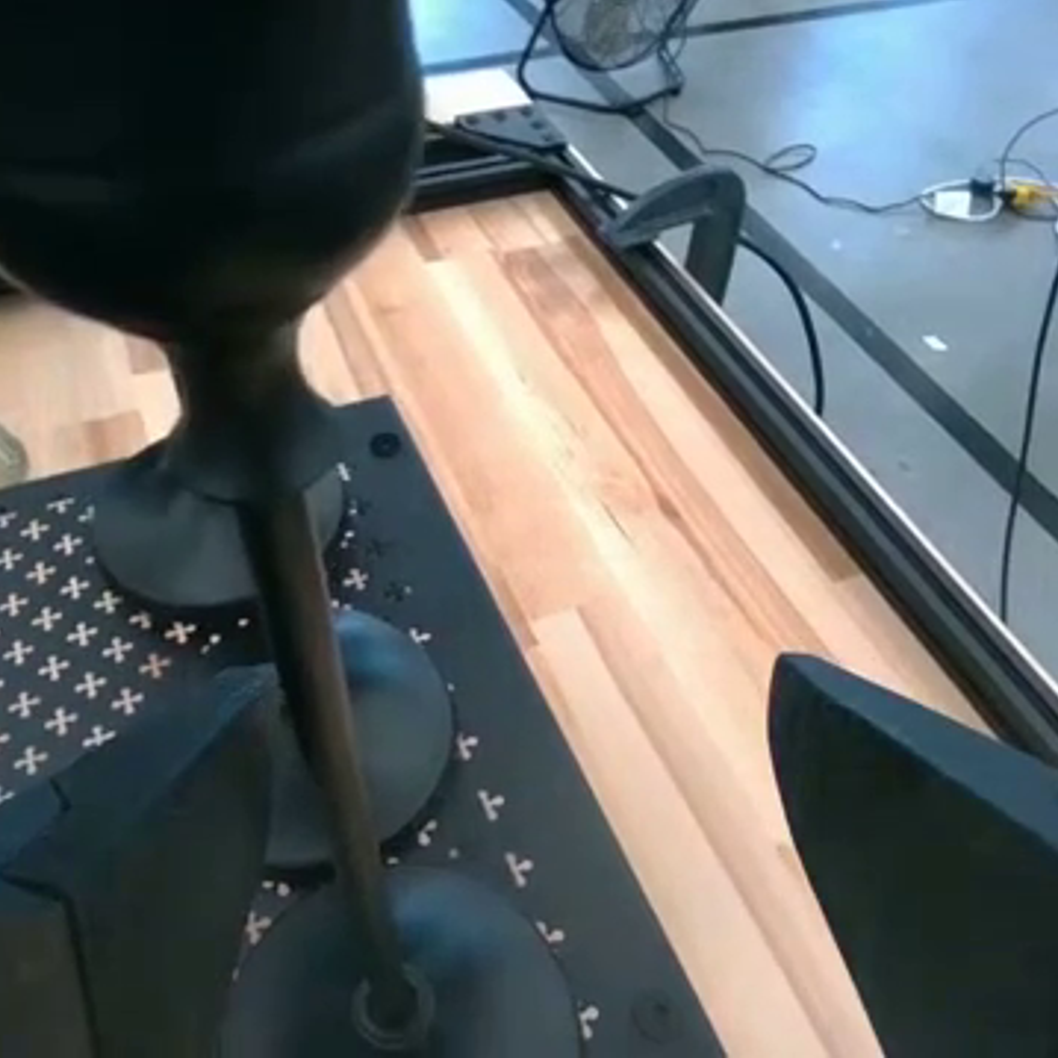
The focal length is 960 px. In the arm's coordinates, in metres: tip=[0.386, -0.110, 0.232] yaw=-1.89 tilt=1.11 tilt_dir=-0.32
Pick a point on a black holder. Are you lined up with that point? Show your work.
Black holder: at (293, 635)
Spot straight below the gripper: (499, 983)
Error right in the picture: about -0.023 m
Error up in the picture: about -0.014 m, after correcting for the viewing angle (in raw pixels, the point is above the landing spot)
Picture right, in the arm's axes = (cos(yaw), sin(yaw)) = (cos(-1.89), sin(-1.89)) = (-0.314, -0.949)
Picture up, in the arm's axes = (-sin(yaw), cos(yaw)) = (0.949, -0.314)
Move = error right * picture right + error up * picture up = -0.023 * (-0.314, -0.949) + (-0.014) * (0.949, -0.314) = (-0.006, 0.026) m
Goal = tip + move = (0.386, -0.110) + (-0.006, 0.026) = (0.380, -0.084) m
Length of the move = sqrt((-0.006)^2 + 0.026^2) = 0.027 m
Lined up (within 0.02 m)? 0.027 >= 0.02, so no
